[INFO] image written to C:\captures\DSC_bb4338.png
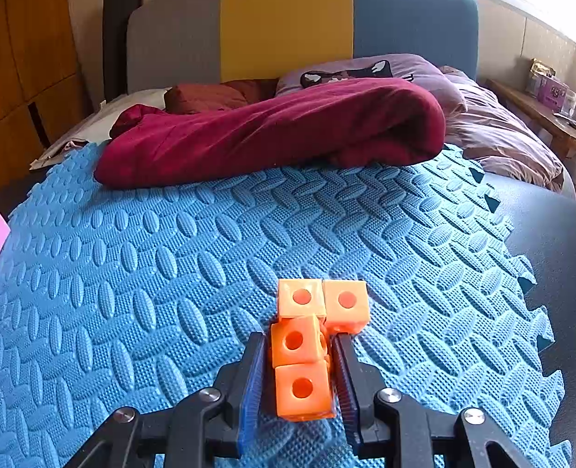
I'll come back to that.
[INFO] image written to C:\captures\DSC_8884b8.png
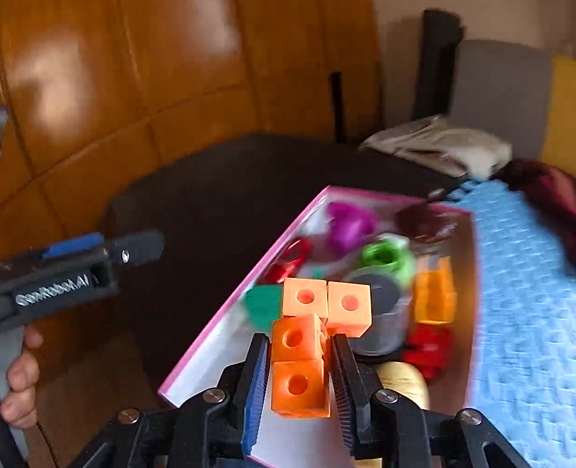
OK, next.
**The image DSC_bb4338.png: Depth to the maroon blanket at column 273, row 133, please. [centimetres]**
20.5

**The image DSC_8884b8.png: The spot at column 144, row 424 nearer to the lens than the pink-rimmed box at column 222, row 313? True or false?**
True.

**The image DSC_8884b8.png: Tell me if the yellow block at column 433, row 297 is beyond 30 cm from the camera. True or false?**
False.

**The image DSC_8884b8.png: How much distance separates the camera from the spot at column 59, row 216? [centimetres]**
64.6

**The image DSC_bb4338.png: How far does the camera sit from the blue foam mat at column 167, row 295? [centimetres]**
14.5

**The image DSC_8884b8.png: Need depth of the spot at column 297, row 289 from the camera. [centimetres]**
12.0

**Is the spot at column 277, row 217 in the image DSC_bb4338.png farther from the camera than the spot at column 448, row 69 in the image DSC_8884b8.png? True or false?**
False.

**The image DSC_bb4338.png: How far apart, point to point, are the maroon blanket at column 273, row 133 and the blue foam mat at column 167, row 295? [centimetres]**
13.6

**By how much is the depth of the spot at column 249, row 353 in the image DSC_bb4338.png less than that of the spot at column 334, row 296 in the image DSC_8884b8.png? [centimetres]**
2.1

